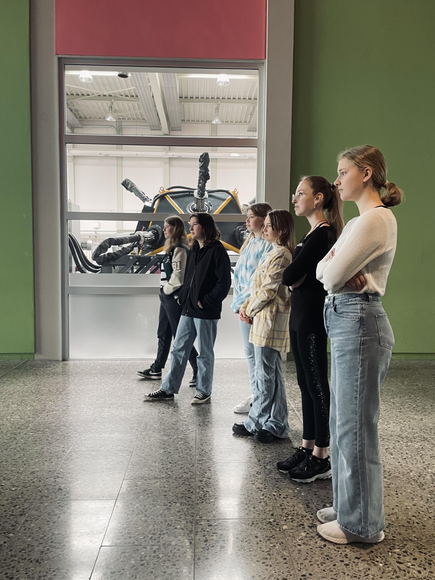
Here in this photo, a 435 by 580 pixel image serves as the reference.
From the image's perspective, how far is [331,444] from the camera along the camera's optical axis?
2086mm

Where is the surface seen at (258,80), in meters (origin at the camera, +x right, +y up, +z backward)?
(0.47, 2.45, -5.52)

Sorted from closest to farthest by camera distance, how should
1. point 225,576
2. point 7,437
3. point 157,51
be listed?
1. point 225,576
2. point 7,437
3. point 157,51

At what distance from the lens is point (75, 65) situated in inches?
213

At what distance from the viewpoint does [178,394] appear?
4242 mm

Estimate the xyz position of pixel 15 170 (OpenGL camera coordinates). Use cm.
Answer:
(-225, 134, -530)

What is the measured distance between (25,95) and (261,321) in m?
4.03

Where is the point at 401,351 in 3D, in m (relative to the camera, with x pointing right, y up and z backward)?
(2.20, -0.74, -5.65)

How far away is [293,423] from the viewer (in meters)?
3.52

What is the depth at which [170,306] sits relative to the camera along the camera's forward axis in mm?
4422

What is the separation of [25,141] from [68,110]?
2.03 feet

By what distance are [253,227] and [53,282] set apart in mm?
3018

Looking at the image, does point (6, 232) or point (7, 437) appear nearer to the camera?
point (7, 437)

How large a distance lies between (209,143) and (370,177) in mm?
3965

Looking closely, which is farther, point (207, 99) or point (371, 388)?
point (207, 99)

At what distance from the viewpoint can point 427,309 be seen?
221 inches

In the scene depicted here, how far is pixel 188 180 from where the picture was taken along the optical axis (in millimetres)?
5629

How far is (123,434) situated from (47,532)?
3.91 ft

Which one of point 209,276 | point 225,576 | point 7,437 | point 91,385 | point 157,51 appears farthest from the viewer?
point 157,51

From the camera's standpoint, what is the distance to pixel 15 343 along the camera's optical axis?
5.46 m

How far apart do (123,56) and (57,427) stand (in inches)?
161

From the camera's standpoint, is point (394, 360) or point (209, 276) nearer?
point (209, 276)

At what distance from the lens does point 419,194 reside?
18.2 ft
